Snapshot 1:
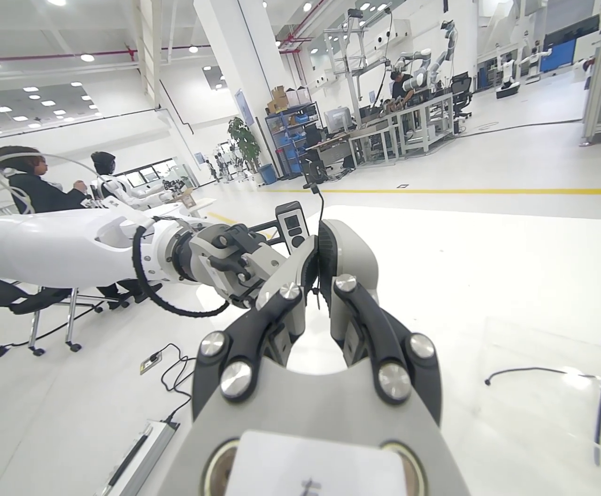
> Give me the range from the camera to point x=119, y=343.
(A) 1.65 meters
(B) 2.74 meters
(A) 1.65 meters
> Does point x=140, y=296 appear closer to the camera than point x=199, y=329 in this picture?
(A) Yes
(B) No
(B) No
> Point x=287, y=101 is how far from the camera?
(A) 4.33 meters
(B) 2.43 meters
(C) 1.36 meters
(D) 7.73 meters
(A) 4.33 meters
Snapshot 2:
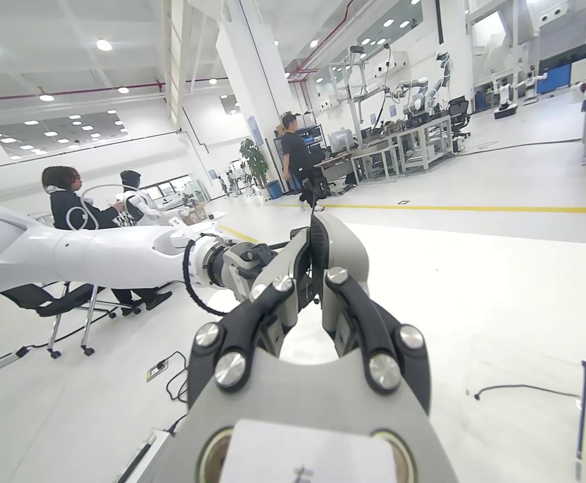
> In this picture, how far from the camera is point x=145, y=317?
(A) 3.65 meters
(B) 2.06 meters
(B) 2.06 meters
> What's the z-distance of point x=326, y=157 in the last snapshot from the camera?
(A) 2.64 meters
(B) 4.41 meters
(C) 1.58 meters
(B) 4.41 meters
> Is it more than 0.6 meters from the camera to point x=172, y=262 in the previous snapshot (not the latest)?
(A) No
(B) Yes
(A) No
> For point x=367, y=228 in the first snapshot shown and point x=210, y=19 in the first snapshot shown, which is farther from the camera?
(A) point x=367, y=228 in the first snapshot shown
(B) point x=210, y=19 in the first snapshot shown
(B) point x=210, y=19 in the first snapshot shown
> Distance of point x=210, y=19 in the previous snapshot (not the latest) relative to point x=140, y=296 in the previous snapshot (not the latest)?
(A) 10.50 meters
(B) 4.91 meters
(B) 4.91 meters
